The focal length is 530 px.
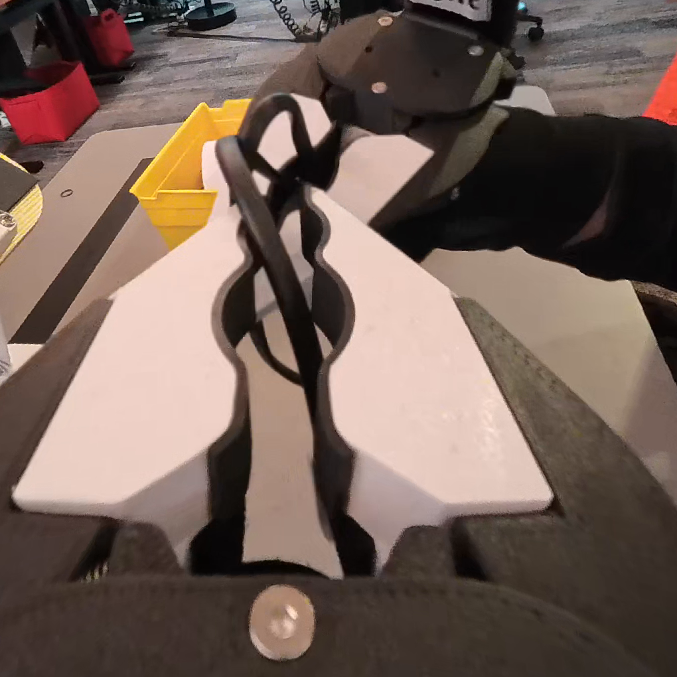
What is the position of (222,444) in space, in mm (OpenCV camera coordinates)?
(-16, 13, 72)

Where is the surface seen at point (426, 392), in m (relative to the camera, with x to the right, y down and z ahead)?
(0.012, 0.007, 0.081)

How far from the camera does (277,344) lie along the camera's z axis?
0.510m

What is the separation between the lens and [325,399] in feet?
0.259

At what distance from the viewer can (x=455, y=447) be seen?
7.4 cm

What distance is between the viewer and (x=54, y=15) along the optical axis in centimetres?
267.3

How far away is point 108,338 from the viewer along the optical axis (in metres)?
0.084

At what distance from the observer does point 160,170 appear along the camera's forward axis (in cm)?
57.8

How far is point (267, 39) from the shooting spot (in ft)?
10.226

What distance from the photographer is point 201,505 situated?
0.073 metres

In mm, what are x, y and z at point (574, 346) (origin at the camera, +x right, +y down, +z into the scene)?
(191, 1, 471)

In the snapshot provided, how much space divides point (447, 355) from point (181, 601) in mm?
51

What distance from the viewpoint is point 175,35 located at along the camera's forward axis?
11.258 ft
